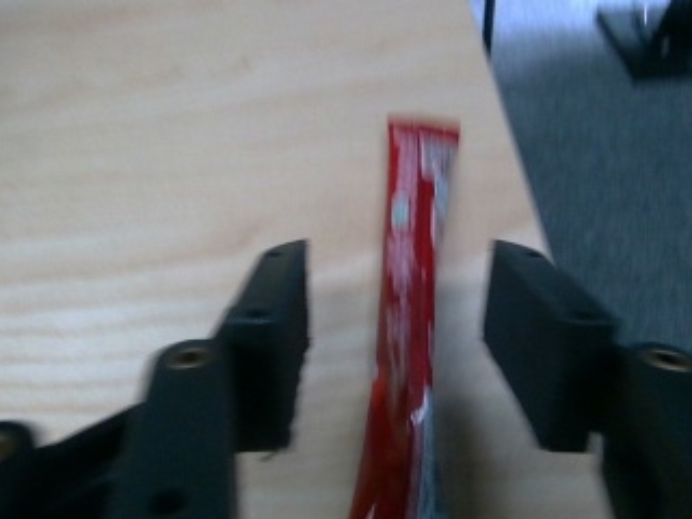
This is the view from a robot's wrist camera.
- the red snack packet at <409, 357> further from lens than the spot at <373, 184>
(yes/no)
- no
